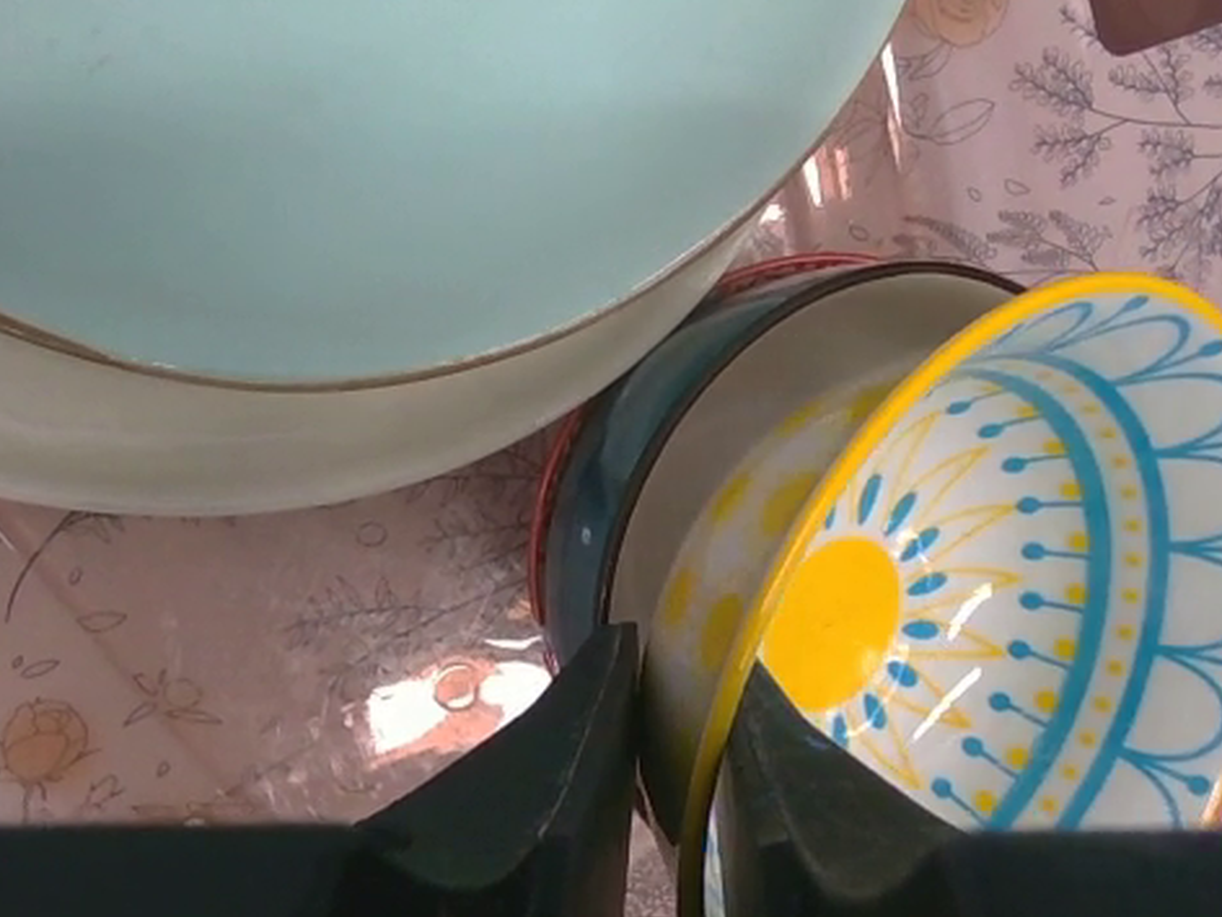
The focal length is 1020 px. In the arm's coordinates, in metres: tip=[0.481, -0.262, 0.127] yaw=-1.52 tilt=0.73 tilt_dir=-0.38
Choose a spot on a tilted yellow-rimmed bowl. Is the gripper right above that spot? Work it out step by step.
Tilted yellow-rimmed bowl: at (1039, 573)
Where the gripper would land: (524, 515)
Offset right in the picture ≈ 0.080 m
Offset up in the picture ≈ 0.000 m
Picture right, in the arm's axes = (cos(yaw), sin(yaw)) = (cos(-1.52), sin(-1.52)) = (0.051, -0.999)
Picture up, in the arm's axes = (-sin(yaw), cos(yaw)) = (0.999, 0.051)
Move = offset right × picture right + offset up × picture up = 0.080 × (0.051, -0.999) + 0.000 × (0.999, 0.051) = (0.004, -0.080) m
New position = tip + move = (0.481, -0.262) + (0.004, -0.080) = (0.485, -0.342) m
Distance to move = √(0.004² + (-0.080)²) = 0.080 m
Lined up (within 0.02 m)? 0.080 ≥ 0.02, so no
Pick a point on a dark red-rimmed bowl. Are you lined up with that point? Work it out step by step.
Dark red-rimmed bowl: at (578, 454)
Where the gripper would land: (524, 515)
Offset right in the picture ≈ -0.003 m
Offset up in the picture ≈ 0.023 m
Picture right, in the arm's axes = (cos(yaw), sin(yaw)) = (cos(-1.52), sin(-1.52)) = (0.051, -0.999)
Picture up, in the arm's axes = (-sin(yaw), cos(yaw)) = (0.999, 0.051)
Move = offset right × picture right + offset up × picture up = -0.003 × (0.051, -0.999) + 0.023 × (0.999, 0.051) = (0.023, 0.004) m
New position = tip + move = (0.481, -0.262) + (0.023, 0.004) = (0.504, -0.258) m
Distance to move = √(0.023² + 0.004²) = 0.023 m
Lined up (within 0.02 m)? 0.023 ≥ 0.02, so no
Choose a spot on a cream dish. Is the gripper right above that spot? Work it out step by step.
Cream dish: at (110, 431)
Where the gripper would land: (524, 515)
Offset right in the picture ≈ -0.076 m
Offset up in the picture ≈ 0.031 m
Picture right, in the arm's axes = (cos(yaw), sin(yaw)) = (cos(-1.52), sin(-1.52)) = (0.051, -0.999)
Picture up, in the arm's axes = (-sin(yaw), cos(yaw)) = (0.999, 0.051)
Move = offset right × picture right + offset up × picture up = -0.076 × (0.051, -0.999) + 0.031 × (0.999, 0.051) = (0.027, 0.078) m
New position = tip + move = (0.481, -0.262) + (0.027, 0.078) = (0.508, -0.184) m
Distance to move = √(0.027² + 0.078²) = 0.083 m
Lined up (within 0.02 m)? 0.083 ≥ 0.02, so no
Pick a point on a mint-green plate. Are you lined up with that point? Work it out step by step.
Mint-green plate: at (368, 110)
Where the gripper would land: (524, 515)
Offset right in the picture ≈ -0.037 m
Offset up in the picture ≈ 0.075 m
Picture right, in the arm's axes = (cos(yaw), sin(yaw)) = (cos(-1.52), sin(-1.52)) = (0.051, -0.999)
Picture up, in the arm's axes = (-sin(yaw), cos(yaw)) = (0.999, 0.051)
Move = offset right × picture right + offset up × picture up = -0.037 × (0.051, -0.999) + 0.075 × (0.999, 0.051) = (0.073, 0.041) m
New position = tip + move = (0.481, -0.262) + (0.073, 0.041) = (0.554, -0.221) m
Distance to move = √(0.073² + 0.041²) = 0.084 m
Lined up (within 0.02 m)? 0.084 ≥ 0.02, so no
